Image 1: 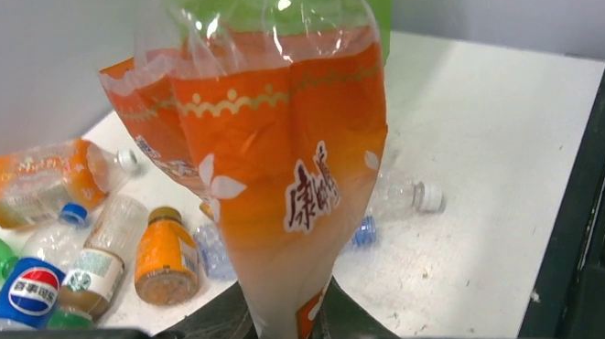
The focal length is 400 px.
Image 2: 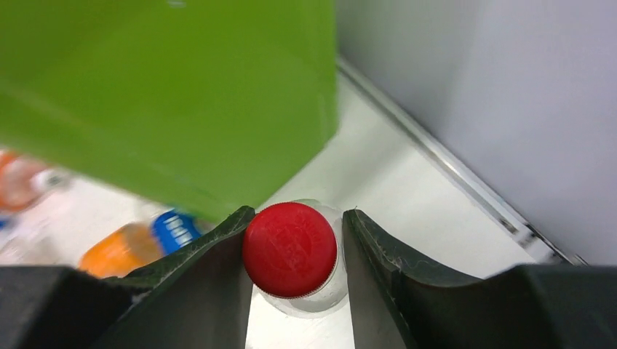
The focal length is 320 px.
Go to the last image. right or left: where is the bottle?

Left

